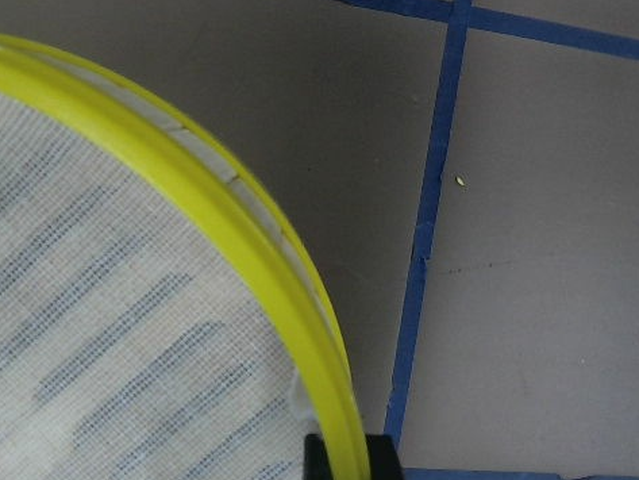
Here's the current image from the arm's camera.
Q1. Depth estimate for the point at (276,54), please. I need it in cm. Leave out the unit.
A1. 28.8

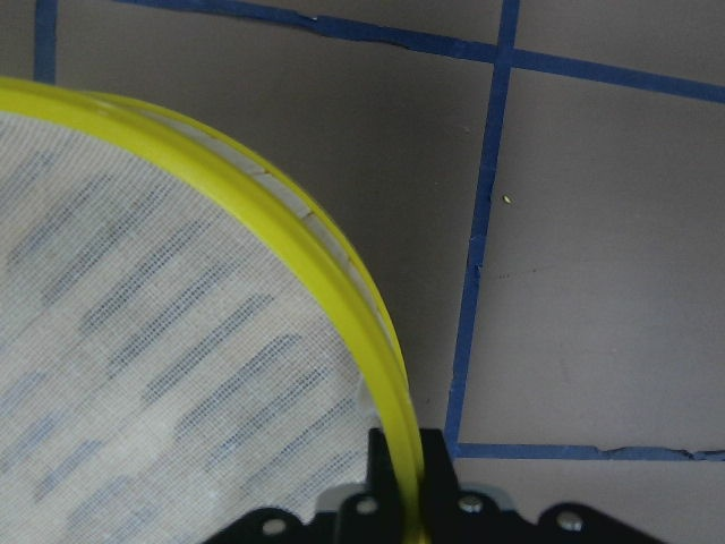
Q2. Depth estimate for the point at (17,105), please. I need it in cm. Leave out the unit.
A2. 11.5

